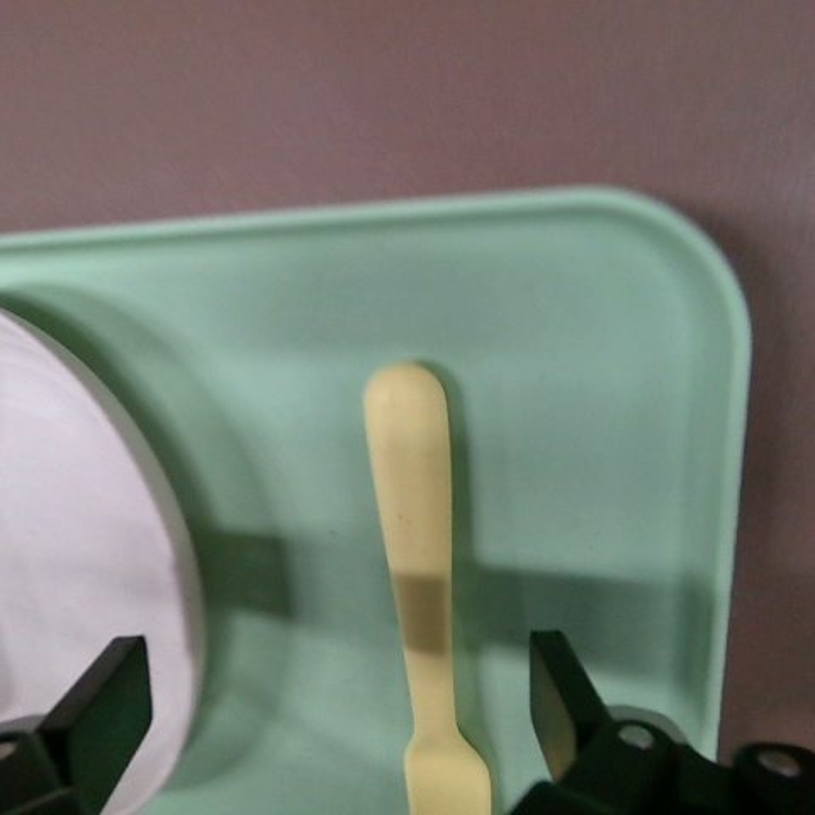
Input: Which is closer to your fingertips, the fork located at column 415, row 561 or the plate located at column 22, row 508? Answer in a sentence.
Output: I'd say the fork.
